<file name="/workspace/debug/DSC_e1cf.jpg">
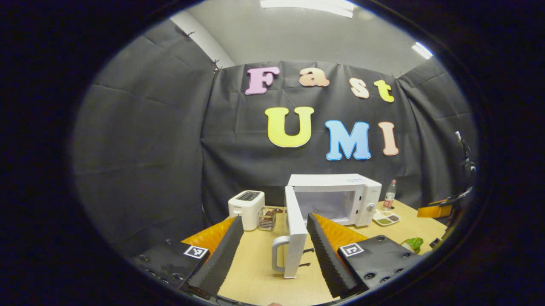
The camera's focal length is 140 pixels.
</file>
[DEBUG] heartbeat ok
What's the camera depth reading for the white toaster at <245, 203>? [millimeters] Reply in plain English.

From the viewpoint of this photo, the white toaster at <245, 203> is 589mm away.

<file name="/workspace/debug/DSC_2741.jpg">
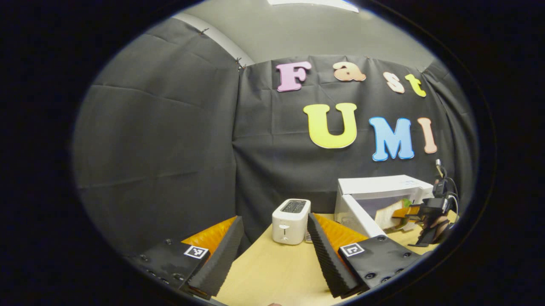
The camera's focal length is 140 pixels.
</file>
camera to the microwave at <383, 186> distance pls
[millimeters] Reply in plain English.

In camera coordinates, the microwave at <383, 186> has a depth of 421mm.

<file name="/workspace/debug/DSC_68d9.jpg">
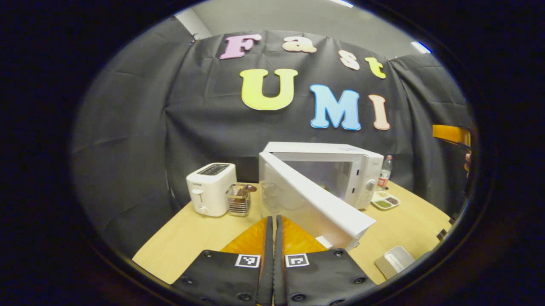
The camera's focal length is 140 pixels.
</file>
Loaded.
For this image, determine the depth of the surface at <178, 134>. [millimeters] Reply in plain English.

The camera is separated from the surface at <178, 134> by 710mm.

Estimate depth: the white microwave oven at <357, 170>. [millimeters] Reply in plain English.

The distance between the lens and the white microwave oven at <357, 170> is 432mm.

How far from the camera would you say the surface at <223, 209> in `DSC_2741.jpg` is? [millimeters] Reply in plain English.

The surface at <223, 209> in `DSC_2741.jpg` lies at roughly 755mm from the camera.

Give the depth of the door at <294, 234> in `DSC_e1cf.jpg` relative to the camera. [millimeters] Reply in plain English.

From the look of it, the door at <294, 234> in `DSC_e1cf.jpg` is 178mm from the camera.

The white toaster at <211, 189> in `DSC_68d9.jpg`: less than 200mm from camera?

No

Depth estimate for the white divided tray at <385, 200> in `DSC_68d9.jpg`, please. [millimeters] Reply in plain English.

Seen from the camera, the white divided tray at <385, 200> in `DSC_68d9.jpg` lies at a depth of 470mm.

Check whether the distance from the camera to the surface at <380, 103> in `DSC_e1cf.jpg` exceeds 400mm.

Yes

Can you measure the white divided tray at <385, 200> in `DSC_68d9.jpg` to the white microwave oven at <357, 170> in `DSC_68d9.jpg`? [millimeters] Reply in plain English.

distance from the white divided tray at <385, 200> in `DSC_68d9.jpg` to the white microwave oven at <357, 170> in `DSC_68d9.jpg` is roughly 317mm

